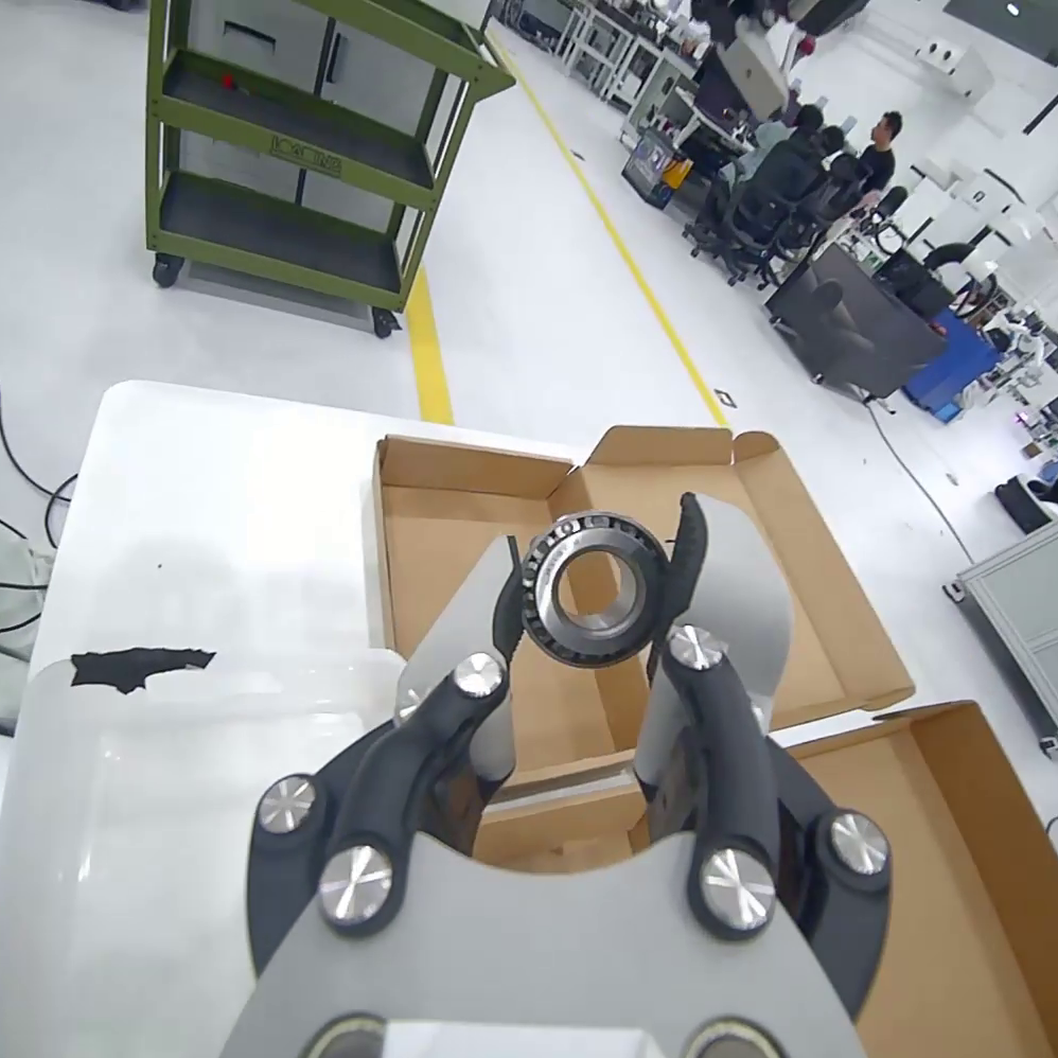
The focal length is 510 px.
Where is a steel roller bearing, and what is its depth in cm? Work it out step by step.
Location: (602, 639)
Endpoints: (580, 665), (602, 511)
Size in pixels = sqrt((602 - 580)^2 + (665 - 511)^2) = 156 px
True size ≈ 3.7 cm
Distance = focal length * true size / size in pixels = 510 * 3.7 / 156 = 12.1 cm
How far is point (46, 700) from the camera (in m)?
0.244
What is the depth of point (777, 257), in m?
3.509
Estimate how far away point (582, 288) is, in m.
2.312
